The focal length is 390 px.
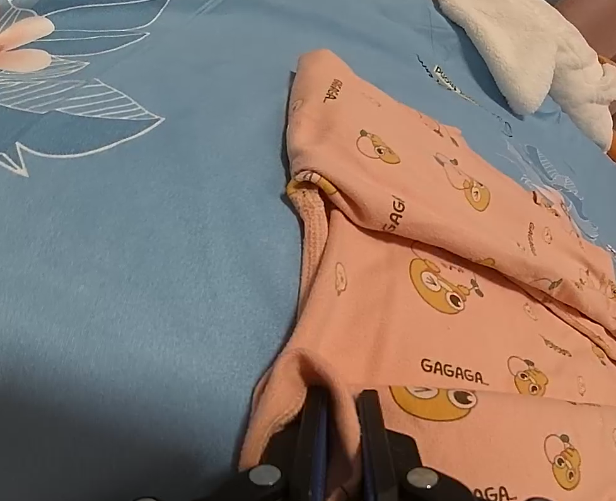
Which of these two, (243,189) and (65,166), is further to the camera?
(243,189)

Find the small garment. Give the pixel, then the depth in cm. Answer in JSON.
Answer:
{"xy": [467, 296], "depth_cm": 17.1}

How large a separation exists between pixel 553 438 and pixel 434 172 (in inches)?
6.04

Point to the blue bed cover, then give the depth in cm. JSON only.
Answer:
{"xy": [88, 271], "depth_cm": 10.1}

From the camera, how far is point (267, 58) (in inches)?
9.64

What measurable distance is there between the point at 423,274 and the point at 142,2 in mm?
258

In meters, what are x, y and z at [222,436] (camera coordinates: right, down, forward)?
(-0.023, 0.047, 0.090)

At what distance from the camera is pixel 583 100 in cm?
56.8

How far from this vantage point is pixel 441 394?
11.7 cm

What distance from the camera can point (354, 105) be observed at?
20.7cm

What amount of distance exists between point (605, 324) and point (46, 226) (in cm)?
33.3

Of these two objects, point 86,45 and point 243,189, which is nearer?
point 243,189

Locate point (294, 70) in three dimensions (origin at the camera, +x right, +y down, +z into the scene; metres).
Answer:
(-0.012, -0.126, 0.251)

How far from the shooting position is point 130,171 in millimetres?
132

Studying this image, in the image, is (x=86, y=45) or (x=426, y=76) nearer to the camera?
(x=86, y=45)

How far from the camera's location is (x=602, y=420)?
140 millimetres

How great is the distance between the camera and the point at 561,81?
1.787 ft

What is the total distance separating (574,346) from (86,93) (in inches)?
12.30

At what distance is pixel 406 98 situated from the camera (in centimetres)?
32.3
